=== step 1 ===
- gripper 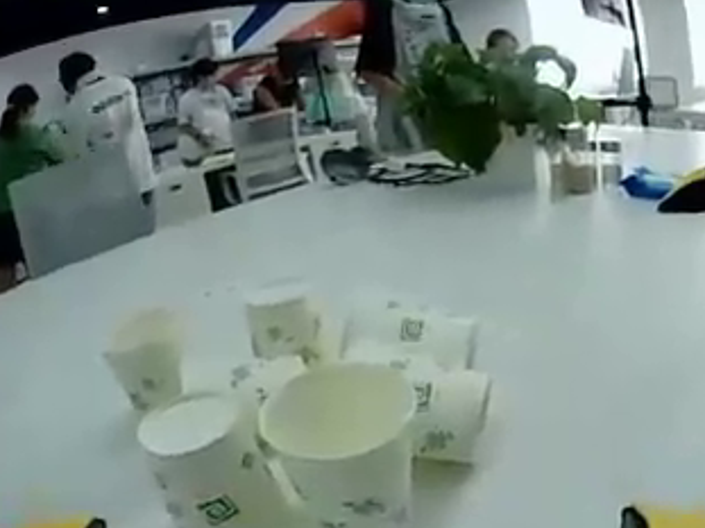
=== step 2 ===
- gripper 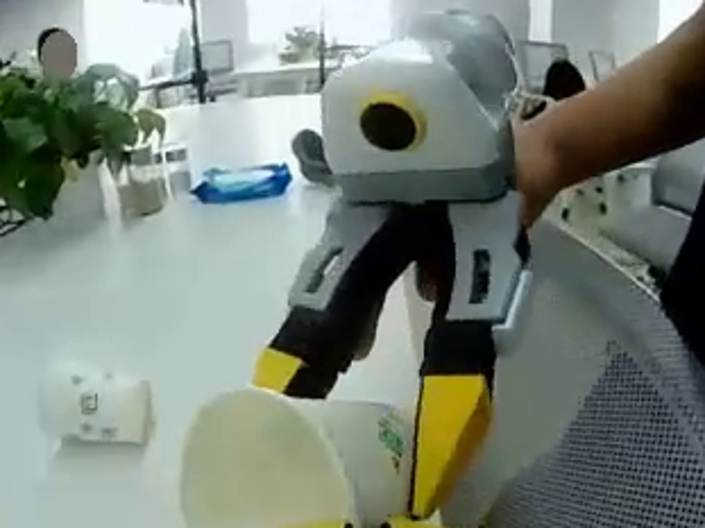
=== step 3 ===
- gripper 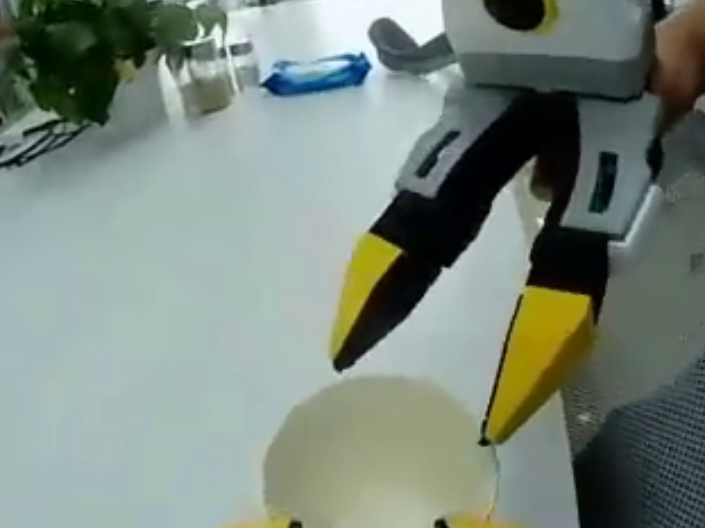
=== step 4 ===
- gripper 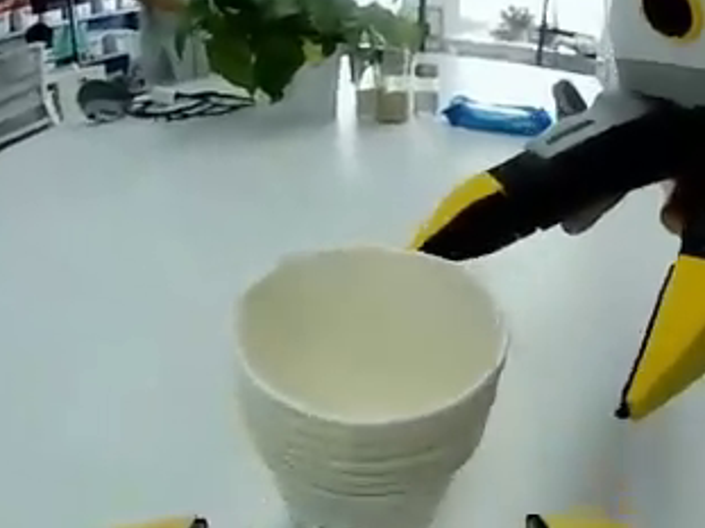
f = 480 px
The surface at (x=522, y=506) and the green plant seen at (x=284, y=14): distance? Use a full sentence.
The direct distance between the surface at (x=522, y=506) and the green plant seen at (x=284, y=14) works out to 652 millimetres.
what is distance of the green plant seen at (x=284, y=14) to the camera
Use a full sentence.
From the viewpoint of this photo, the green plant seen at (x=284, y=14) is 611 millimetres away.
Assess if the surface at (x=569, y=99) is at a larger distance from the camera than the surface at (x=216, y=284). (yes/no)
Yes
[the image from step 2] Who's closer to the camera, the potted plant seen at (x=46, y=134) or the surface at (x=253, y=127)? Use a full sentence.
Comparing how far the potted plant seen at (x=46, y=134) and the surface at (x=253, y=127) are from the camera, the nearer is the potted plant seen at (x=46, y=134).
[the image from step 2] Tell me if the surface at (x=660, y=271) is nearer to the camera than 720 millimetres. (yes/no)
No
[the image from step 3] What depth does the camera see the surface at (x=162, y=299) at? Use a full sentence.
The surface at (x=162, y=299) lies at roughly 388 millimetres from the camera.
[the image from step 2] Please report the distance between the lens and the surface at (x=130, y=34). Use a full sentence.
The surface at (x=130, y=34) is at a depth of 4894 millimetres.
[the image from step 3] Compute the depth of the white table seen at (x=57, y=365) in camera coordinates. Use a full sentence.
The distance between the lens and the white table seen at (x=57, y=365) is 341 millimetres.
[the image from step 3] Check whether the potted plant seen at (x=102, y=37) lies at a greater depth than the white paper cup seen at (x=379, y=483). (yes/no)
Yes
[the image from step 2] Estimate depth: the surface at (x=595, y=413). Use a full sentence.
The surface at (x=595, y=413) has a depth from the camera of 269 millimetres.
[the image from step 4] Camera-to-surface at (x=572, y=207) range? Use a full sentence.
The depth of the surface at (x=572, y=207) is 182 millimetres.
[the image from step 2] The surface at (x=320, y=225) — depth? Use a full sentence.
In camera coordinates, the surface at (x=320, y=225) has a depth of 727 millimetres.
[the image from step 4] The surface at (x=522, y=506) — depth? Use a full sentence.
Relative to the camera, the surface at (x=522, y=506) sits at a depth of 188 millimetres.
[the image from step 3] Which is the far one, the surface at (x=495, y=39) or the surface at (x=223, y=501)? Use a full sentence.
Of the surface at (x=495, y=39) and the surface at (x=223, y=501), the camera is farther from the surface at (x=223, y=501).
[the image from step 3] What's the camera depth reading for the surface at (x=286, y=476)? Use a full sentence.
The camera's distance to the surface at (x=286, y=476) comes out to 131 millimetres.
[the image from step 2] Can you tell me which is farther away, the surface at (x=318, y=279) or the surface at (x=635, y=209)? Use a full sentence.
Comparing the surface at (x=318, y=279) with the surface at (x=635, y=209), the object at greater depth is the surface at (x=635, y=209).
